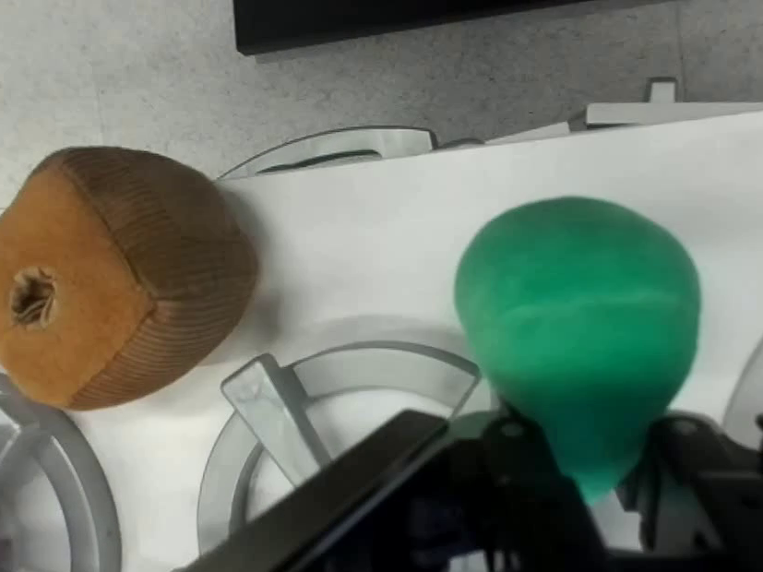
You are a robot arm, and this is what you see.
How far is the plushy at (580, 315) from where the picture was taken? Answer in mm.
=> Approx. 129 millimetres.
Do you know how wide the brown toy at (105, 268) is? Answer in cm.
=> Approx. 8.6 centimetres.
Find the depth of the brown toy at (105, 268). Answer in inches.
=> Approx. 7.2 inches.
